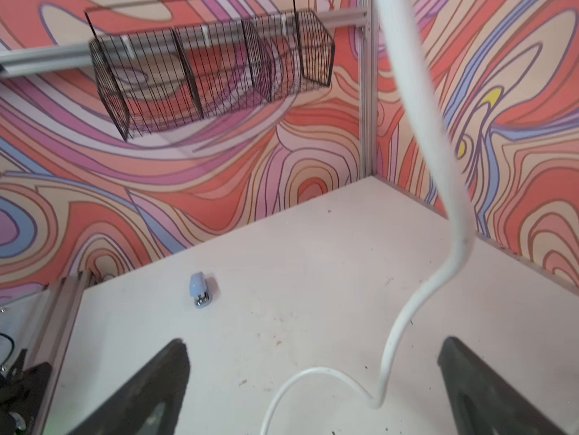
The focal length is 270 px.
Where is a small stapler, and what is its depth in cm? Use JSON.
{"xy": [200, 294], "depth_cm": 45.1}
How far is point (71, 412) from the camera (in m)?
0.35
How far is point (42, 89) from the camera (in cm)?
44.2
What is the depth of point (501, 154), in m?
0.48
